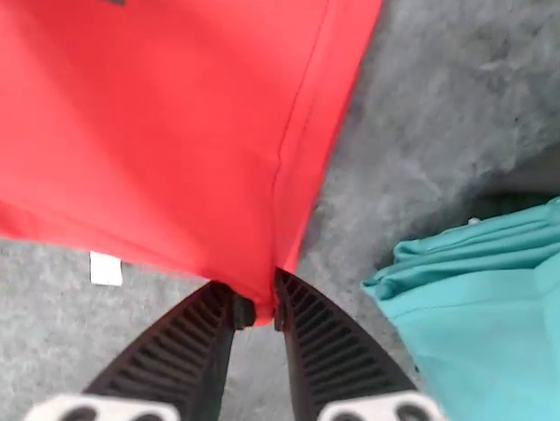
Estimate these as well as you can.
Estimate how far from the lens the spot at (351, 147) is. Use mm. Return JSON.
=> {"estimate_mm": 166}
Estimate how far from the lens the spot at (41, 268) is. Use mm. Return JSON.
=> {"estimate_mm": 197}
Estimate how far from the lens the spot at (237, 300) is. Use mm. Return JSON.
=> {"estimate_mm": 122}
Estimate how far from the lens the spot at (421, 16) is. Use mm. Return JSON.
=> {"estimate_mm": 144}
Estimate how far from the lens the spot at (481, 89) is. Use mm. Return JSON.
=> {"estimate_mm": 154}
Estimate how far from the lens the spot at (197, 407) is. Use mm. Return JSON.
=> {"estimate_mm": 81}
